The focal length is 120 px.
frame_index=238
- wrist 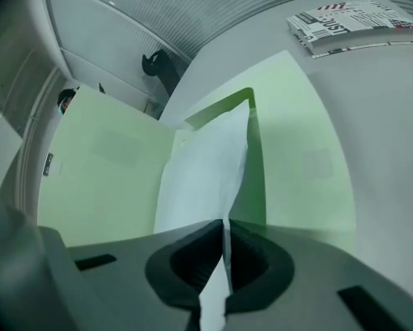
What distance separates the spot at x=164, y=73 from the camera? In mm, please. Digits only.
811
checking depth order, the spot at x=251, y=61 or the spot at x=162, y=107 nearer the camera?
spot at x=251, y=61
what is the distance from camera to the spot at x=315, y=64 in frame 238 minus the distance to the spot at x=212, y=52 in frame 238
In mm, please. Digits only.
-328
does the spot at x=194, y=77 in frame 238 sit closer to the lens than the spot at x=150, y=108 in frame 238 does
yes
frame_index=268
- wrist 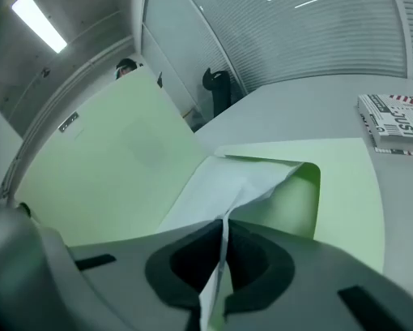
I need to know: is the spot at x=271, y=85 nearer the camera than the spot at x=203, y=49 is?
yes
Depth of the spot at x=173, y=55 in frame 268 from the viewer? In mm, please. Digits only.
1220
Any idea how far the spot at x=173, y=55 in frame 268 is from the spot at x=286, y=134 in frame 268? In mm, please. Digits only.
1760
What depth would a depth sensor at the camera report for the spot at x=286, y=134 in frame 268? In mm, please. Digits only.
243
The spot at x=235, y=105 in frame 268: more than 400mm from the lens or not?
yes
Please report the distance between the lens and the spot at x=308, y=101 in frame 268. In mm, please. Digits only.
280
